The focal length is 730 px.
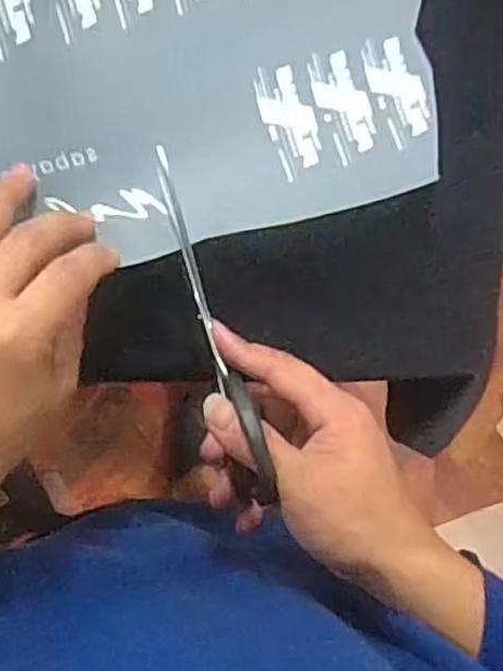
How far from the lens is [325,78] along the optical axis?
1.393 feet

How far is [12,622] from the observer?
0.324 m

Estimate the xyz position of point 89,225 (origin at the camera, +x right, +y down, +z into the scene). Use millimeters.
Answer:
(-83, -53, 376)

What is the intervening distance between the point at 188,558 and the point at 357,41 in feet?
0.972

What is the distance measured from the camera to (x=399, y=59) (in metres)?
0.432

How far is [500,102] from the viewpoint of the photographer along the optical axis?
45.3 centimetres

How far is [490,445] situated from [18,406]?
1307 millimetres

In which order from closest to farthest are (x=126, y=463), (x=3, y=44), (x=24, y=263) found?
(x=24, y=263) → (x=3, y=44) → (x=126, y=463)

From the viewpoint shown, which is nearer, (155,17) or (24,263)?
(24,263)

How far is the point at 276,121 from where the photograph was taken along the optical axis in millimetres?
416

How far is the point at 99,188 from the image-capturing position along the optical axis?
0.396 metres

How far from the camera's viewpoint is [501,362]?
4.856ft

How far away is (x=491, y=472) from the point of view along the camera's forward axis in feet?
4.845

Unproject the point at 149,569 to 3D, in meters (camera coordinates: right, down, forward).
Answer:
(-0.058, 0.134, 0.399)

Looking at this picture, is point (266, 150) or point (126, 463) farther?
point (126, 463)

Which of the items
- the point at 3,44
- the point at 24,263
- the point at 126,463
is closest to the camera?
the point at 24,263

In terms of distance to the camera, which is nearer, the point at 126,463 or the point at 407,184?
the point at 407,184

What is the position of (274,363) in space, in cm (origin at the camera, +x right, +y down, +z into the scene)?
(1.0, 1.6, 37.1)

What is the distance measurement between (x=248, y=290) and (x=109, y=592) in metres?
0.189

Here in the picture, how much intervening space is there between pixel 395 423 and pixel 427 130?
8.64 inches

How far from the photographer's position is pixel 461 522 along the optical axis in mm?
1446

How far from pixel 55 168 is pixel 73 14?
0.076 metres

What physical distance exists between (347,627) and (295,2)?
322 mm
